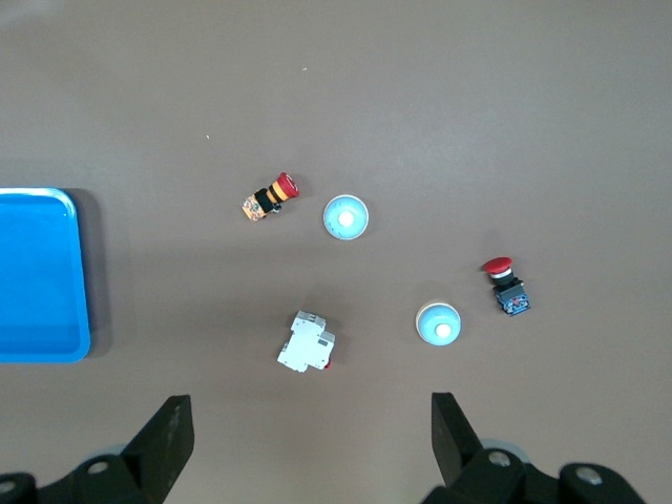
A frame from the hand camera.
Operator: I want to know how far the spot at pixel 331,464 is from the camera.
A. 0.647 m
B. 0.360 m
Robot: A
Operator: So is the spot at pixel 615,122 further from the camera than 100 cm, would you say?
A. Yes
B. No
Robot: B
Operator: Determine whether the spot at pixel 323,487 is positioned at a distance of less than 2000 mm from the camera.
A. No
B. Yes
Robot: B
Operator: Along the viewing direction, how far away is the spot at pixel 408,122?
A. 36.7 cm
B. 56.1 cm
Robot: B
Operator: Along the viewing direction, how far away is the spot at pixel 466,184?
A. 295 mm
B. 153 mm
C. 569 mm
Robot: C
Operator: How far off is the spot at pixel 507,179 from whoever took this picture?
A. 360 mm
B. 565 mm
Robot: B
